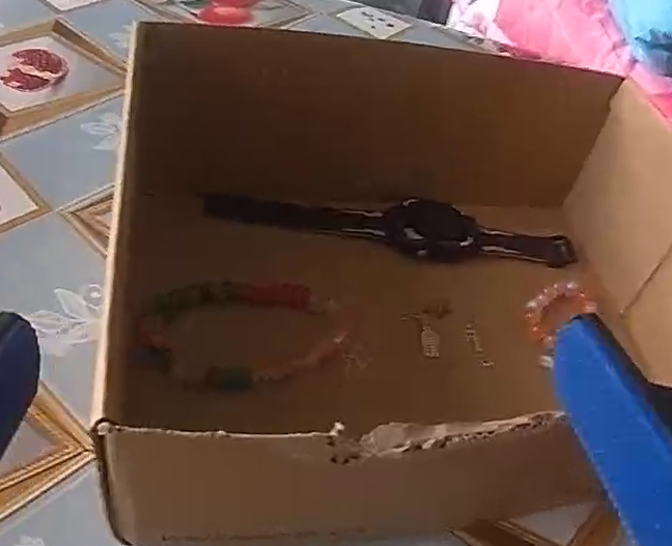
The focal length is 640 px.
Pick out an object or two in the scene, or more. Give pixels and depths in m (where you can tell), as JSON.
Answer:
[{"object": "black watch", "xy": [424, 229], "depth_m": 0.368}, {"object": "open cardboard box", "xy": [341, 488], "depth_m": 0.192}, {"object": "multicoloured bead bracelet", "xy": [238, 343]}, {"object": "orange-pink bead bracelet", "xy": [559, 307]}]

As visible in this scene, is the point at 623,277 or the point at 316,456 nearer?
the point at 316,456

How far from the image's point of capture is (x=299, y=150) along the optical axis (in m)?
0.356

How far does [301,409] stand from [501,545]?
112mm

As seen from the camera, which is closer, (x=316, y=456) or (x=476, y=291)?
(x=316, y=456)

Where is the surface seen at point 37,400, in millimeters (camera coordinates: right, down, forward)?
(-130, 62, 259)

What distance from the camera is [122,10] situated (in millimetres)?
505

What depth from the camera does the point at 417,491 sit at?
0.679 ft

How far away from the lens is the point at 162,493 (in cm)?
17.9

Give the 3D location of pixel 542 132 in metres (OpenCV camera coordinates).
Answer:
(0.132, -0.085, 0.381)

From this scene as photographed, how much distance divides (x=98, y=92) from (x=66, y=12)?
0.134 metres

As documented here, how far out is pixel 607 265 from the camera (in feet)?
1.275

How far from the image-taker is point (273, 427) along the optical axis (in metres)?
0.279

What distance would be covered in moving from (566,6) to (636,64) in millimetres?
140

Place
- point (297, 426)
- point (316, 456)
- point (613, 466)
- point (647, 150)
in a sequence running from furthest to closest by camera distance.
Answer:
1. point (647, 150)
2. point (297, 426)
3. point (316, 456)
4. point (613, 466)

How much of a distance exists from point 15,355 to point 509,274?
32.5 centimetres

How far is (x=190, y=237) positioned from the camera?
344mm

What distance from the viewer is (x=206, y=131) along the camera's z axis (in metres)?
0.335
